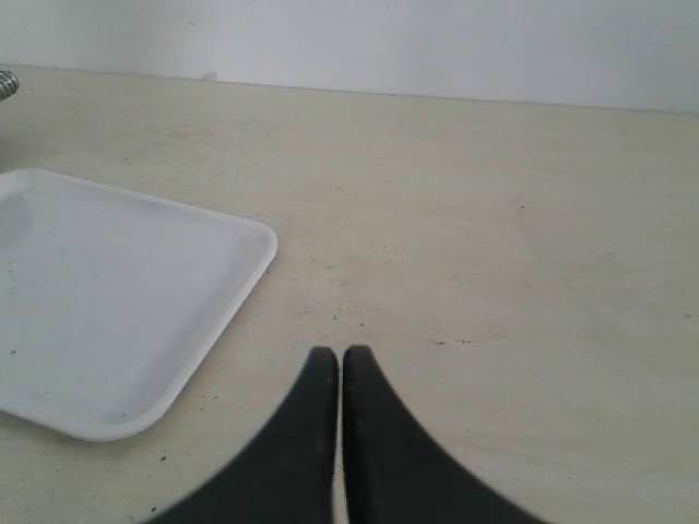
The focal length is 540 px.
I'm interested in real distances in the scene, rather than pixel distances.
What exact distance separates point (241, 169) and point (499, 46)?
0.324 m

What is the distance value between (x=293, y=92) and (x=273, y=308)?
373 mm

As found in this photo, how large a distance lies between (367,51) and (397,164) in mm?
178

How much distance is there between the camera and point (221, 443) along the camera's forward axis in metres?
0.283

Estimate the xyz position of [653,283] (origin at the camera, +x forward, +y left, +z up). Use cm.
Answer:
(39.5, -22.2, -3.2)

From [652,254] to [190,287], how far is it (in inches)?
13.73

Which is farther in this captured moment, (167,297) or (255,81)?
(255,81)

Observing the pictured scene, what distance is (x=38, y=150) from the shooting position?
0.520 m

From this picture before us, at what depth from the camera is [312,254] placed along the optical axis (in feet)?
1.336

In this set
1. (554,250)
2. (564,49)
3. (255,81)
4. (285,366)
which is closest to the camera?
(285,366)

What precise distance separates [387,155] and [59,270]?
1.004 ft

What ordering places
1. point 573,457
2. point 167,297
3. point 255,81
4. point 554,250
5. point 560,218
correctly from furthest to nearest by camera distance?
1. point 255,81
2. point 560,218
3. point 554,250
4. point 167,297
5. point 573,457

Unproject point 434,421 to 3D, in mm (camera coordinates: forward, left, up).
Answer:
(296, -47, -101)

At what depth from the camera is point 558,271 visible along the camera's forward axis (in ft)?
1.318

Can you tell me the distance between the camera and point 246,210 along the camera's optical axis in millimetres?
453

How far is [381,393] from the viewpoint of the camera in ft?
0.307

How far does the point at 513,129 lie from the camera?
0.592m

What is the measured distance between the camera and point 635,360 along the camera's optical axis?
33.6 centimetres

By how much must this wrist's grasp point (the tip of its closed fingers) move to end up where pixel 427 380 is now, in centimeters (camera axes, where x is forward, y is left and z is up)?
(19.8, -4.8, -5.2)

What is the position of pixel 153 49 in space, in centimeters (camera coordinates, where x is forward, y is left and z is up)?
(65.4, 23.4, 22.8)

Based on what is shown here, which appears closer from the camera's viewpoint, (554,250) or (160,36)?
(554,250)

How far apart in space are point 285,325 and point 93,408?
11.7 cm

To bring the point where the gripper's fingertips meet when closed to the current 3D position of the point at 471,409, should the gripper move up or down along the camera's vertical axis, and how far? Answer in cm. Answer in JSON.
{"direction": "down", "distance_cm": 6.4}

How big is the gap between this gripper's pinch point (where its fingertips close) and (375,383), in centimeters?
2.4

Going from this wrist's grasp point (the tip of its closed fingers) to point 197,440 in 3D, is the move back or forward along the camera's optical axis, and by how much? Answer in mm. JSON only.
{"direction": "forward", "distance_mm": 164}

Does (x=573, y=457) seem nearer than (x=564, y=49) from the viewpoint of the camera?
Yes

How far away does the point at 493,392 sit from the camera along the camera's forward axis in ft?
1.028
